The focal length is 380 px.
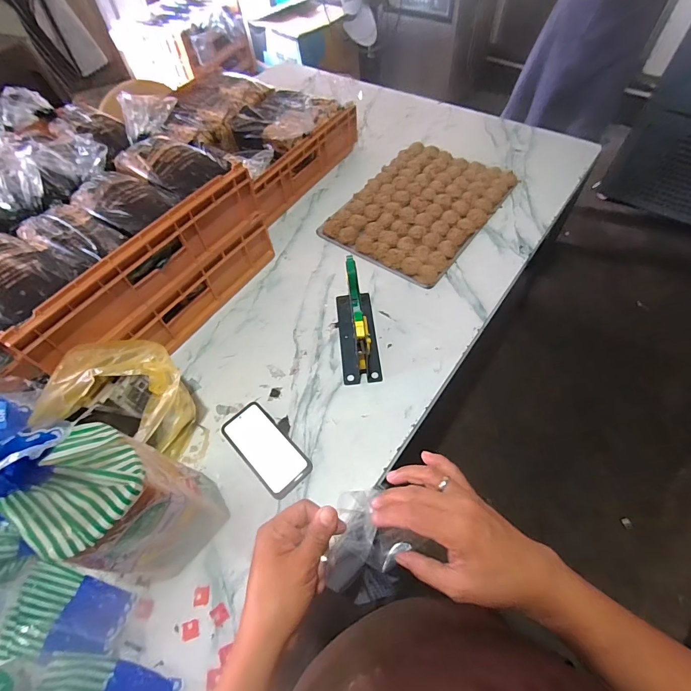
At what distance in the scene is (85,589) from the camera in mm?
549

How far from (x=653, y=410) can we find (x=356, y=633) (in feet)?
5.185

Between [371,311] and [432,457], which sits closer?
[432,457]

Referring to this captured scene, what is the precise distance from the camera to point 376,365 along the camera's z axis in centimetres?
73.0

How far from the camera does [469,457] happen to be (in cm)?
151.1

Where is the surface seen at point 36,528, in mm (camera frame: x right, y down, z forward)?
(-291, 172, 355)

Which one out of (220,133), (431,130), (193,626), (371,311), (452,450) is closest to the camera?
(193,626)

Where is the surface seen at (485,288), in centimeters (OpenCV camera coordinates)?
(30.1, -12.2, 81.1)

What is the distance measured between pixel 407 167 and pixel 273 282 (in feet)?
1.654

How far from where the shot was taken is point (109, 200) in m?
0.665

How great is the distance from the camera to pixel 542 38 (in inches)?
55.06

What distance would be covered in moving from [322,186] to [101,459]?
0.896m

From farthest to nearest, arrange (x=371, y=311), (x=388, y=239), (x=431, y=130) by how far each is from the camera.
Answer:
(x=431, y=130), (x=388, y=239), (x=371, y=311)

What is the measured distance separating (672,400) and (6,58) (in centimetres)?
279.5

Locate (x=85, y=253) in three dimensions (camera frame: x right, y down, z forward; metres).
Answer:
(-0.420, -0.149, 0.609)

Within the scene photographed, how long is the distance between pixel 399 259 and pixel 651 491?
4.104ft

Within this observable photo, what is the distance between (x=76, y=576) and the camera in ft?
1.849

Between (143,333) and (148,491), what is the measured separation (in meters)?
0.387

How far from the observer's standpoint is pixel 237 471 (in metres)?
0.628

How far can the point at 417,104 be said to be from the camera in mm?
1244

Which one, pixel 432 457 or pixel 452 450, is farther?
pixel 452 450

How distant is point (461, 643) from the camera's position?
0.900 feet

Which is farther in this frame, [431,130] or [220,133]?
[431,130]
